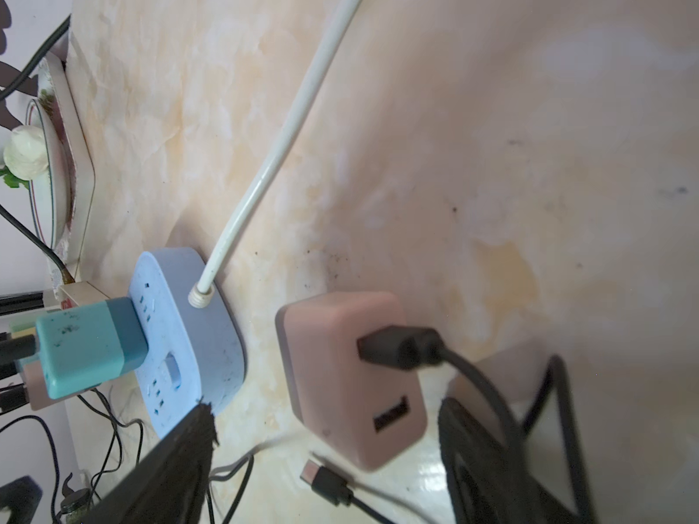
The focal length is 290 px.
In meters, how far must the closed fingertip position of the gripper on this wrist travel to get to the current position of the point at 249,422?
0.105

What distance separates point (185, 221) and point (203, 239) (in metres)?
0.025

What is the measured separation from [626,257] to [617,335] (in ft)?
0.057

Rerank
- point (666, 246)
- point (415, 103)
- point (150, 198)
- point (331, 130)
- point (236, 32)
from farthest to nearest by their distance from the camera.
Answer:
1. point (150, 198)
2. point (236, 32)
3. point (331, 130)
4. point (415, 103)
5. point (666, 246)

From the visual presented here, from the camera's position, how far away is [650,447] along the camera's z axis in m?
0.075

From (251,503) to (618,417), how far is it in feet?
0.647

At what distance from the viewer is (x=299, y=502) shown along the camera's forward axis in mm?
156

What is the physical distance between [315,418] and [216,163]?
140 millimetres

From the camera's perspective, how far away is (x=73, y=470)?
629mm

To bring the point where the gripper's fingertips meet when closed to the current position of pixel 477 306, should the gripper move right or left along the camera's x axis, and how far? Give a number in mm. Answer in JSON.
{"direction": "right", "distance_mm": 45}

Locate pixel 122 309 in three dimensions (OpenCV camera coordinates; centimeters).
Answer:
(-14.8, 2.9, 18.0)

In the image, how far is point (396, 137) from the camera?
0.100 metres

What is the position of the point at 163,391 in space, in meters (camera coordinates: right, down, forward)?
(-0.114, 0.073, 0.172)

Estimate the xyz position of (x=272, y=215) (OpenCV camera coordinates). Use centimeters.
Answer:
(-3.8, -2.2, 14.1)

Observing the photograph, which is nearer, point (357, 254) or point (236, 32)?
point (357, 254)

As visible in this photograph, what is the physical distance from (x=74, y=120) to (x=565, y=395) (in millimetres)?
494

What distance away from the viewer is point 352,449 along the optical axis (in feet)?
0.260

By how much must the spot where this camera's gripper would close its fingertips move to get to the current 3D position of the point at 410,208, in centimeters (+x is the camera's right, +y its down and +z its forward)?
(2.8, -6.4, 0.4)

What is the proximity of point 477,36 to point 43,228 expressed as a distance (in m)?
0.624

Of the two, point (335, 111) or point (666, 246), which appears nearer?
point (666, 246)

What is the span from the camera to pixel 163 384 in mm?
171

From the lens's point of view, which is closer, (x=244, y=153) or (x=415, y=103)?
(x=415, y=103)

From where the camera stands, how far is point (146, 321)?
17.7 centimetres

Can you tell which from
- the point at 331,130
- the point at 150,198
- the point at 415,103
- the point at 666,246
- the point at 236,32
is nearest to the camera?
the point at 666,246

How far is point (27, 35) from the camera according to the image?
330 millimetres

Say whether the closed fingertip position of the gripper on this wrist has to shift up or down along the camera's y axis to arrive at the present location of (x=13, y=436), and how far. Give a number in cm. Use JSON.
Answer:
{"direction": "down", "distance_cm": 30.6}

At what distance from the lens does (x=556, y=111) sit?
0.248 ft
